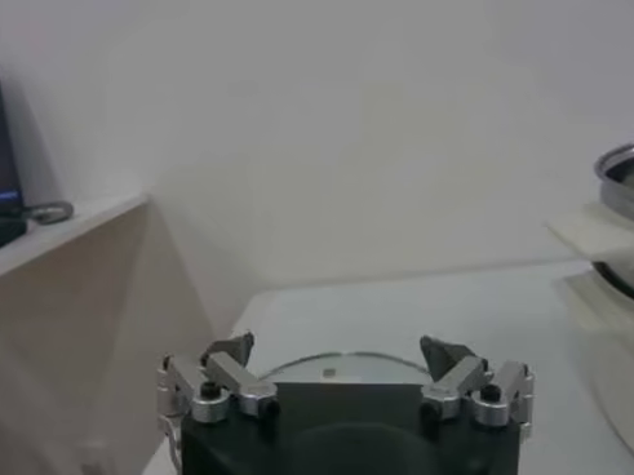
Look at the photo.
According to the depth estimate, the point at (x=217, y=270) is 77.9 cm from the camera.
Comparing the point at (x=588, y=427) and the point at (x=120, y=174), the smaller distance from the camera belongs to the point at (x=588, y=427).
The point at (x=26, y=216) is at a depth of 63.6 cm.
